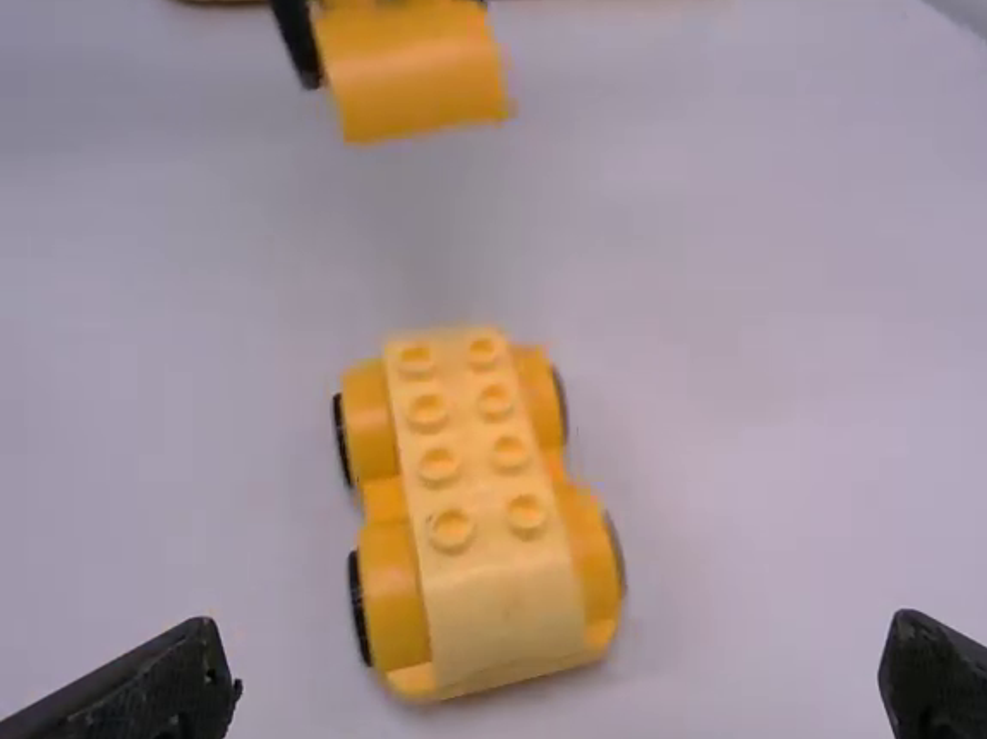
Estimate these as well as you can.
- The gripper needs to line up with the curved block; what side-to-side move does that take? (in cm) Round it.
= left by 3
- Tell me the along-axis distance from the gripper's tips to the curved block. (in cm) Round it.
= 7
